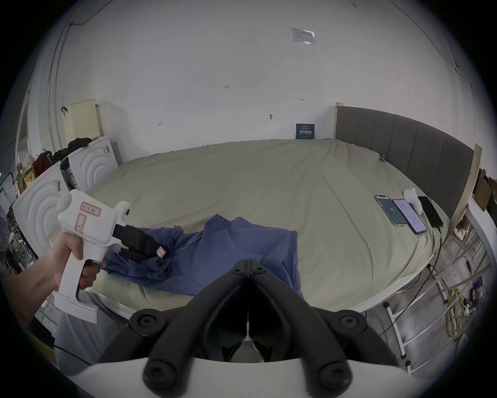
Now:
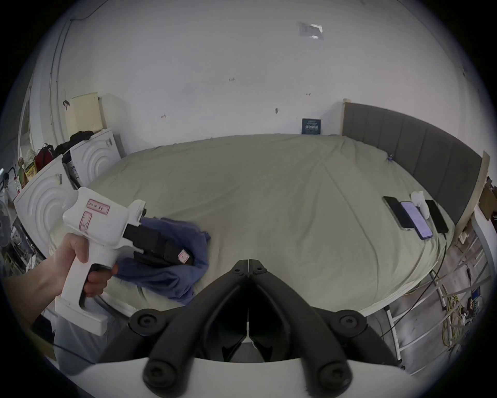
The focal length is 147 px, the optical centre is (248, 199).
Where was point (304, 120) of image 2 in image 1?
[297, 125]
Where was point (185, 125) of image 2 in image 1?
[181, 133]
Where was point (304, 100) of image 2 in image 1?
[297, 106]
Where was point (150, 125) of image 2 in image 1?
[147, 132]
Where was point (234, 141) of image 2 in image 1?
[230, 147]
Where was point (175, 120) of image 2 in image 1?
[171, 128]
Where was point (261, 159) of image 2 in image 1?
[256, 164]
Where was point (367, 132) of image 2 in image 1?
[359, 134]
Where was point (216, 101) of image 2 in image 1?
[211, 109]
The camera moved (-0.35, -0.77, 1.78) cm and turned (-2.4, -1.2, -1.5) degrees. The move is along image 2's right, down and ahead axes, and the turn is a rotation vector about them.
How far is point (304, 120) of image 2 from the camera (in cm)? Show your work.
Match in image 1: (297, 125)
Lens distortion: too large to triangulate
Depth ≈ 109.1 cm
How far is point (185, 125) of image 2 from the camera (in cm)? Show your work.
Match in image 1: (181, 133)
Lens distortion: too large to triangulate
Depth ≈ 112.4 cm
